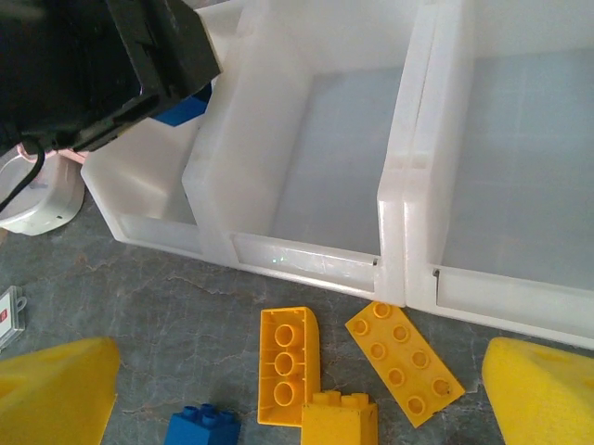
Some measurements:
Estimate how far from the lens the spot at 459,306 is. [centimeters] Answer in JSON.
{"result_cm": 16.6}
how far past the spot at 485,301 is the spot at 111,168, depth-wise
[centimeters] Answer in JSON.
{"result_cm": 12.2}
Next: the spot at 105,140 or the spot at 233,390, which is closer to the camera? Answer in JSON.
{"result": "spot at 105,140"}
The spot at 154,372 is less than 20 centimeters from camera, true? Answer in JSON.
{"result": false}
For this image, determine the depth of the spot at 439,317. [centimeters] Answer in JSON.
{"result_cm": 20.2}
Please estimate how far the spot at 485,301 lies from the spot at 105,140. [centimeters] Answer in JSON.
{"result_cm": 20.4}
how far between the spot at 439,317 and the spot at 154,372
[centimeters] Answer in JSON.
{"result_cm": 21.5}
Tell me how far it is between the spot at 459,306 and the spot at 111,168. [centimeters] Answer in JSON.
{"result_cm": 26.2}
